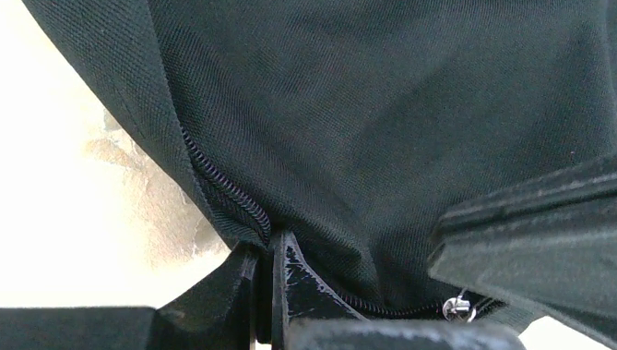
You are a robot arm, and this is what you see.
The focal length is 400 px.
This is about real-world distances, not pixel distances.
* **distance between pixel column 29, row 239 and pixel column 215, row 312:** 10 cm
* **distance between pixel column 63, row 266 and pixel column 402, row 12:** 18 cm
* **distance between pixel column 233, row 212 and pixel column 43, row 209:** 7 cm
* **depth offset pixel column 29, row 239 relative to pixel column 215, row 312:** 6 cm
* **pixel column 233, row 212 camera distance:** 14 cm
